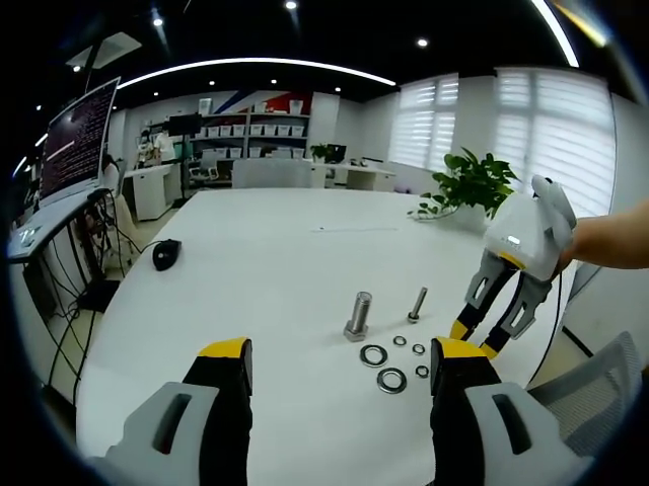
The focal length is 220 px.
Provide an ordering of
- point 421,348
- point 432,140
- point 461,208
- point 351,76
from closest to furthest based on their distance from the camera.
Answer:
point 421,348 < point 461,208 < point 432,140 < point 351,76

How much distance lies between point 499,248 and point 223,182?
15.642 feet

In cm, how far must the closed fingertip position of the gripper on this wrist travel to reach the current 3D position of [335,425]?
11.6

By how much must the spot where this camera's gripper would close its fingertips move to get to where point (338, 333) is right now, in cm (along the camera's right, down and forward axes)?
(0.0, 5.5, 15.1)

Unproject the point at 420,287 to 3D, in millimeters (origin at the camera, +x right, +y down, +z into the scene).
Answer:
(165, 76, 388)

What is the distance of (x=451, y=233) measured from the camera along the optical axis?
0.743 metres

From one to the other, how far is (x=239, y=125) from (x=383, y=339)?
564.1cm

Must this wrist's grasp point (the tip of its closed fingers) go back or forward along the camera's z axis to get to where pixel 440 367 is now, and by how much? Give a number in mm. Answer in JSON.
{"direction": "back", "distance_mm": 38}

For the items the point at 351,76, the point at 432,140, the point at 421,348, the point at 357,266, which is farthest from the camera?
the point at 351,76

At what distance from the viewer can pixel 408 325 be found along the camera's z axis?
291 millimetres

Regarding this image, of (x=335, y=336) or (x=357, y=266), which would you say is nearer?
(x=335, y=336)

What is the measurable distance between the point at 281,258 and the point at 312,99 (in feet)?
18.988

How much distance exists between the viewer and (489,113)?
191.6 centimetres

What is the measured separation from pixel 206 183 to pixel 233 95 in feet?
8.453

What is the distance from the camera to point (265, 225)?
1.895 ft

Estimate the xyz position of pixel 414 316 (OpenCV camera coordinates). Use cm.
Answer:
(11.9, 10.4, 29.6)

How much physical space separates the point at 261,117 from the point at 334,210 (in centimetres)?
511.3

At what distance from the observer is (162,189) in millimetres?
2565

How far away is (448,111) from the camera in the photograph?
2.653 m

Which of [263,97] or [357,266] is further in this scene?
[263,97]

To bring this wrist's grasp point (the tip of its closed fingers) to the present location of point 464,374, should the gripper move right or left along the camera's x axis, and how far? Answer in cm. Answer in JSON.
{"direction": "right", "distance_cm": 5.0}

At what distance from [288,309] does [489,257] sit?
10.56 inches

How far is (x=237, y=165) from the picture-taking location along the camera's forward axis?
0.999 m

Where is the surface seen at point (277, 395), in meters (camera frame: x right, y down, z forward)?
(-0.059, 0.150, 0.174)

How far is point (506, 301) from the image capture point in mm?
358

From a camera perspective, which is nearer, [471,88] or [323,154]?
[471,88]

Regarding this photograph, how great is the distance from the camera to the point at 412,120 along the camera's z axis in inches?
140.20
